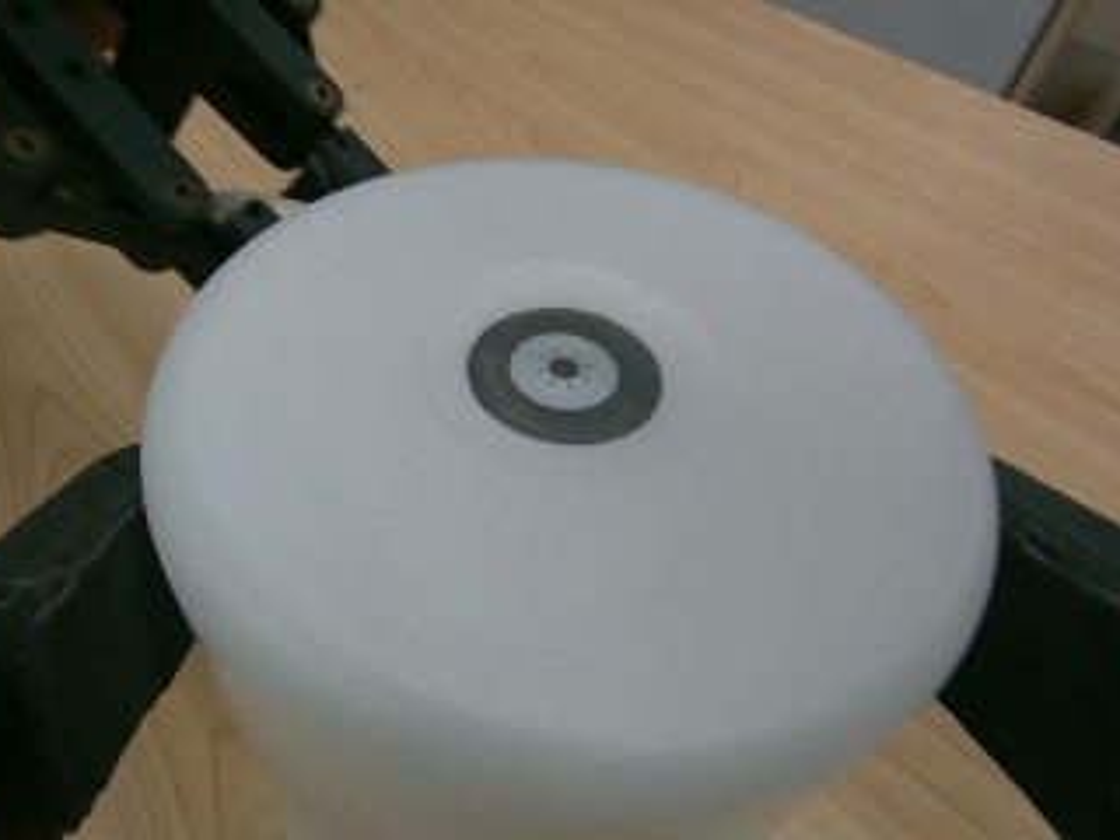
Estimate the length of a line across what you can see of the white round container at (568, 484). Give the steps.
Physical size ≈ 7.2 cm
Edge pixels: (148, 500), (992, 500)
Size in pixels = 992 - 148 = 844 px
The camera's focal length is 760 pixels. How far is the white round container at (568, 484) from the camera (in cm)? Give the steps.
Depth = focal length × physical size / size in pixels = 760 × 7.2 / 844 = 6.5 cm
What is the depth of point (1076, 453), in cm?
23.1
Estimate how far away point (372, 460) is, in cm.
6.3
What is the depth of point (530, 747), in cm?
5.0
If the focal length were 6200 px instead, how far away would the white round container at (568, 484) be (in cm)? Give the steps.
Depth = focal length × physical size / size in pixels = 6200 × 7.2 / 844 = 52.9 cm
